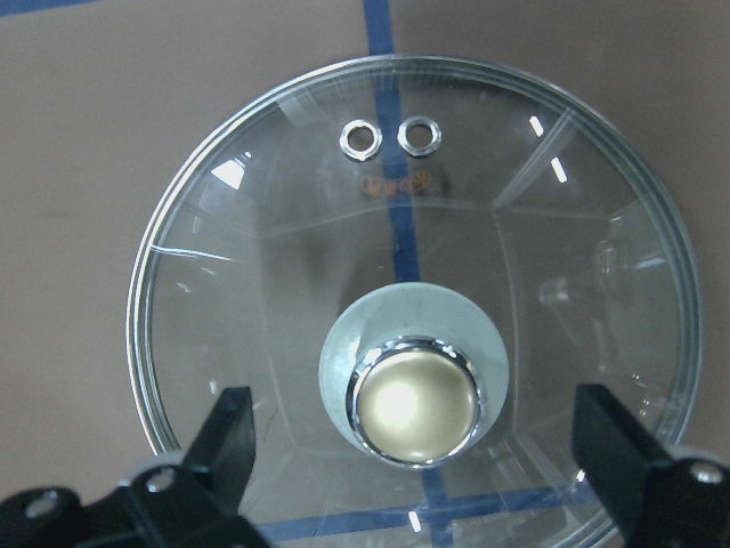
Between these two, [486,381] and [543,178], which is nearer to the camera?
[486,381]

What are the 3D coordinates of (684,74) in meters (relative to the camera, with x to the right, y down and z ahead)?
(0.122, -0.078, 0.209)

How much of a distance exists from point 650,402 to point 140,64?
0.257 metres

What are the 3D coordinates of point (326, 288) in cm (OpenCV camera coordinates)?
(-2.0, 0.7, 22.7)

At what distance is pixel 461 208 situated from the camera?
0.721 ft

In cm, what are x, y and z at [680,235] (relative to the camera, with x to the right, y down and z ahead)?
(12.6, -1.5, 22.0)

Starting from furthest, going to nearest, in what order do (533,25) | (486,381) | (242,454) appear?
(533,25) → (486,381) → (242,454)

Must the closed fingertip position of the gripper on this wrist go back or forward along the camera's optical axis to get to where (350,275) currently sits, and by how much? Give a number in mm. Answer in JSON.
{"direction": "forward", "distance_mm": 66}

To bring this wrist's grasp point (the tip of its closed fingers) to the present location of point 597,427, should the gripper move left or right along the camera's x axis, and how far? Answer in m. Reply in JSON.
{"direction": "right", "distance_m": 0.042}

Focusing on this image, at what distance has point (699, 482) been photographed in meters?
0.095

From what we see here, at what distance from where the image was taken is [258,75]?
21.2 centimetres

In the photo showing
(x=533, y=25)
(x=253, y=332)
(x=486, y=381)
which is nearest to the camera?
(x=486, y=381)

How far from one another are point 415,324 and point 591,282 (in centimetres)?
9.4

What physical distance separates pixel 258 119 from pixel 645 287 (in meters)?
0.175

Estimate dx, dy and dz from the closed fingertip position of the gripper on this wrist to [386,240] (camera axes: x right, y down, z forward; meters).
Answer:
(-0.007, -0.052, 0.064)

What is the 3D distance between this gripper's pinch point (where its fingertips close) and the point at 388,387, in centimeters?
0.9

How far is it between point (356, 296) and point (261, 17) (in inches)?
4.61

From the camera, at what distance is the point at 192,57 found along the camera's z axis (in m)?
0.212

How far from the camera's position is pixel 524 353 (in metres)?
0.230

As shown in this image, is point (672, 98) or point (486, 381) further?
point (672, 98)

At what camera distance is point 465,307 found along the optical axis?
0.186 metres

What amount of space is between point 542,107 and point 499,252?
6.0 cm

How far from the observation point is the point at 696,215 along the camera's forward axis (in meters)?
0.219

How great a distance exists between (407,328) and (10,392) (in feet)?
0.617

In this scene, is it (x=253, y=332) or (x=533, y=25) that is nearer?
(x=533, y=25)

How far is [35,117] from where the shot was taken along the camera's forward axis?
217 mm

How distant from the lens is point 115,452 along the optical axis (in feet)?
0.791
